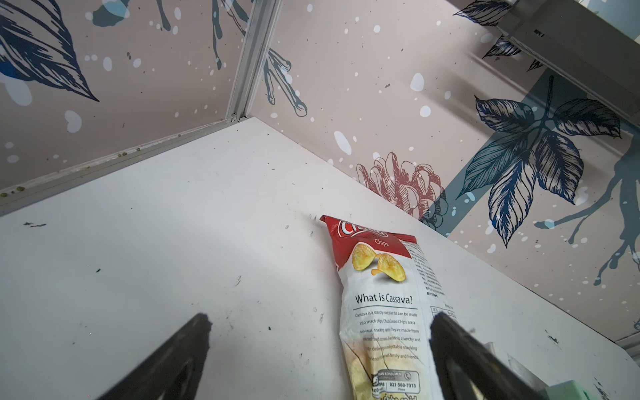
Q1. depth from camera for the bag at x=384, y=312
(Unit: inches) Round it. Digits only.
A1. 9

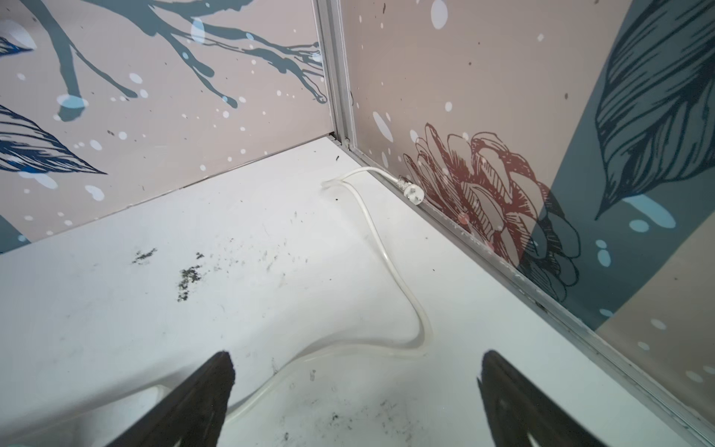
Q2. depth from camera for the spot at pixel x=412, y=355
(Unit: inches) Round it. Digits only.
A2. 8

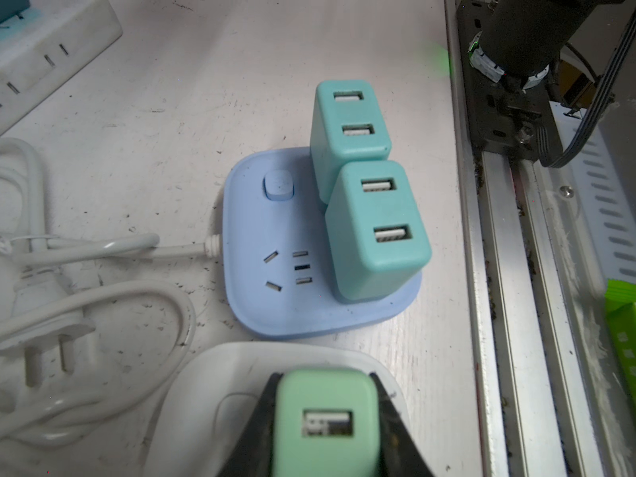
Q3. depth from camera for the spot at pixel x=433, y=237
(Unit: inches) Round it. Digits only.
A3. 7

